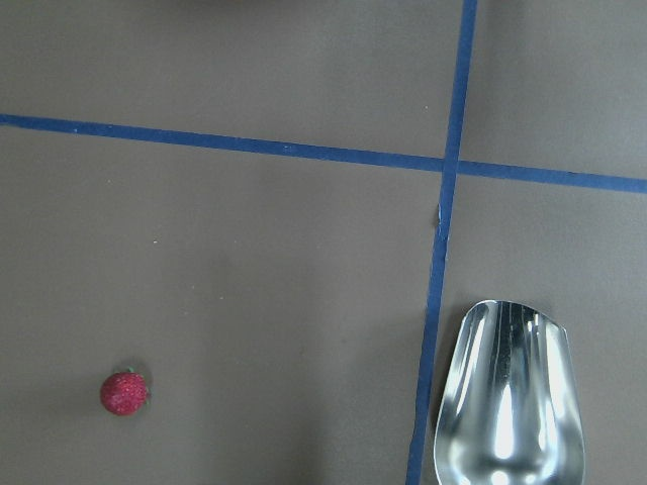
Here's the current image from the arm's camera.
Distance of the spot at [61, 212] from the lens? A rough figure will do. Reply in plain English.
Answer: The camera is 14in from the spot at [61, 212].
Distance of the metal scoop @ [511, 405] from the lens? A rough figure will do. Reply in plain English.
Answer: The camera is 13in from the metal scoop @ [511, 405].
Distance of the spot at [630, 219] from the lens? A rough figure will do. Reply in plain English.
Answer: The camera is 13in from the spot at [630, 219].
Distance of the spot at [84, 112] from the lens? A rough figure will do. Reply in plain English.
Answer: The camera is 14in from the spot at [84, 112].
